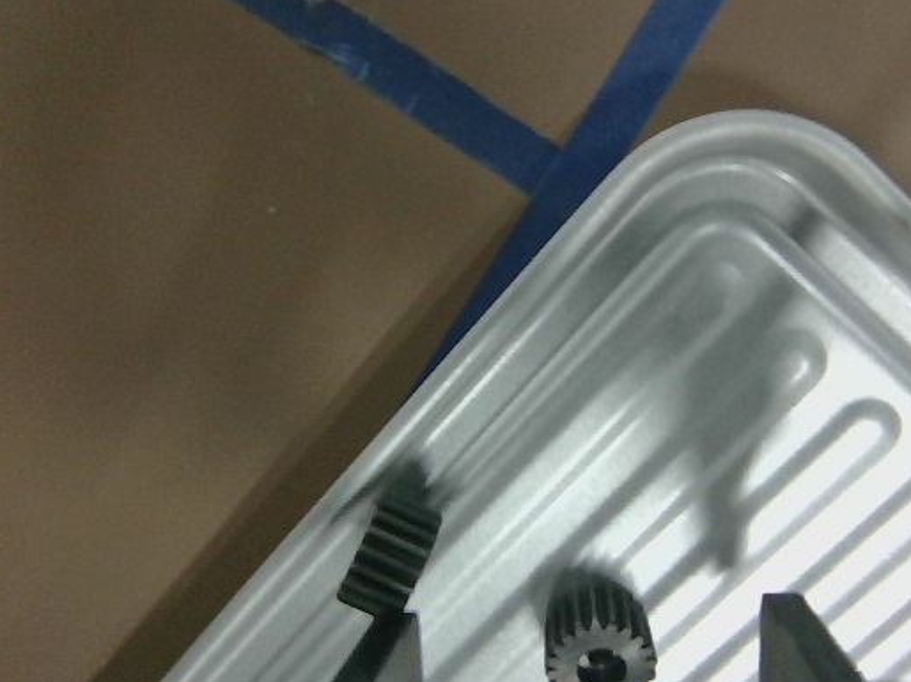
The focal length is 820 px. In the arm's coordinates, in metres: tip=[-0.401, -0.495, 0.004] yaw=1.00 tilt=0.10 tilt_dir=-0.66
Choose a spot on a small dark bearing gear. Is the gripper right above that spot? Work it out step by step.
Small dark bearing gear: pixel (603, 665)
Spot straight below the gripper: (585, 634)
Offset right in the image ≈ 0.003 m
Offset up in the image ≈ -0.007 m
Image right, in the arm's axes = (cos(yaw), sin(yaw)) = (cos(1.00), sin(1.00)) = (0.540, 0.841)
Image up, in the arm's axes = (-sin(yaw), cos(yaw)) = (-0.841, 0.540)
Move = offset right · image right + offset up · image up = 0.003 · (0.540, 0.841) + (-0.007) · (-0.841, 0.540) = (0.008, -0.001) m
New position = tip + move = (-0.401, -0.495) + (0.008, -0.001) = (-0.393, -0.496) m
Length of the move = √(0.008² + (-0.001)²) = 0.008 m
Lined up (within 0.02 m)? 0.008 < 0.02, so yes
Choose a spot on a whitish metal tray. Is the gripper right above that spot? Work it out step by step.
Whitish metal tray: pixel (878, 268)
Spot straight below the gripper: (585, 634)
Offset right in the image ≈ 0.053 m
Offset up in the image ≈ 0.070 m
Image right, in the arm's axes = (cos(yaw), sin(yaw)) = (cos(1.00), sin(1.00)) = (0.540, 0.841)
Image up, in the arm's axes = (-sin(yaw), cos(yaw)) = (-0.841, 0.540)
Move = offset right · image right + offset up · image up = 0.053 · (0.540, 0.841) + 0.070 · (-0.841, 0.540) = (-0.030, 0.082) m
New position = tip + move = (-0.401, -0.495) + (-0.030, 0.082) = (-0.431, -0.413) m
Length of the move = √((-0.030)² + 0.082²) = 0.087 m
Lined up (within 0.02 m)? 0.087 ≥ 0.02, so no
